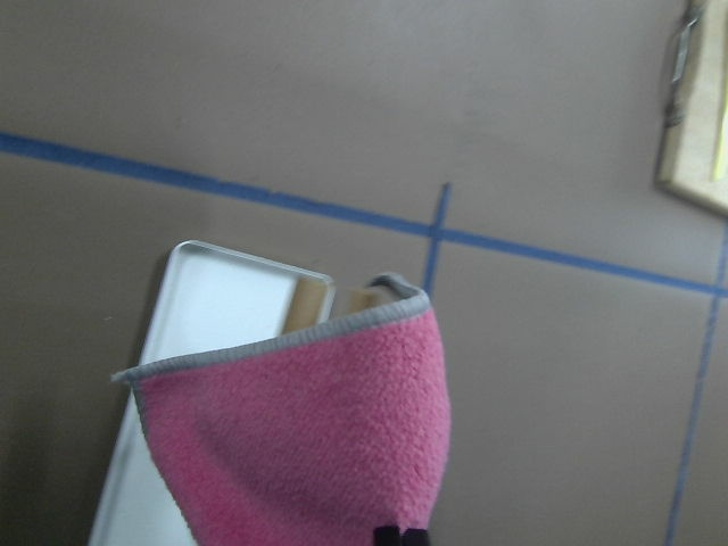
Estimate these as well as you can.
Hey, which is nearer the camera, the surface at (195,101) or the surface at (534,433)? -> The surface at (195,101)
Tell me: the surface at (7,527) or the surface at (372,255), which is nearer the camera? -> The surface at (7,527)
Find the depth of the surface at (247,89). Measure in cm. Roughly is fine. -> 33 centimetres
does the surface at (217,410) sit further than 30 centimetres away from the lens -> No
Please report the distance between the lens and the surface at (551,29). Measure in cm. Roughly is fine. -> 44 centimetres
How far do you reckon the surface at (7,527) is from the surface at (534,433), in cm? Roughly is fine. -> 40 centimetres
